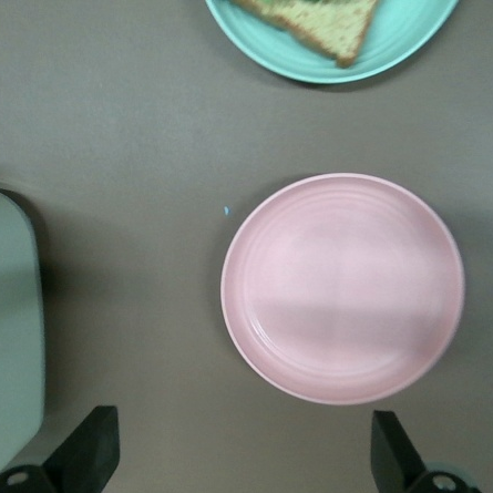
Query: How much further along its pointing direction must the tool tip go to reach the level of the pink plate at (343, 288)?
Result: 0.22m
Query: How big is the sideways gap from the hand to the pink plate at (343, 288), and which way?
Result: 0.07m to the right
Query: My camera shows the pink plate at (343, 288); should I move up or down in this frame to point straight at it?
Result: Up
